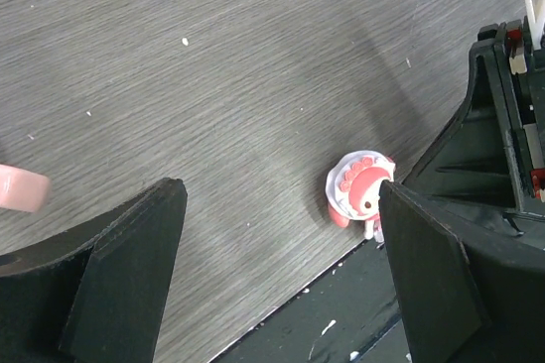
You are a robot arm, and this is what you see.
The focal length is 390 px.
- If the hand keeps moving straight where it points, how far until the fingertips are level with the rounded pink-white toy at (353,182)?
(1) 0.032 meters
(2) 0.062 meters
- 2
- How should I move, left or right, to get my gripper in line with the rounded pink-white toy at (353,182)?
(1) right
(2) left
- 1
